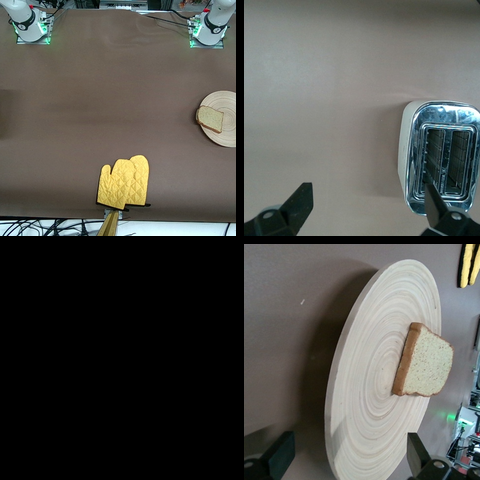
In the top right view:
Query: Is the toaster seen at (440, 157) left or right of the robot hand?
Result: right
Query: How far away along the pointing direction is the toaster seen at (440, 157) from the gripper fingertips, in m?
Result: 0.227
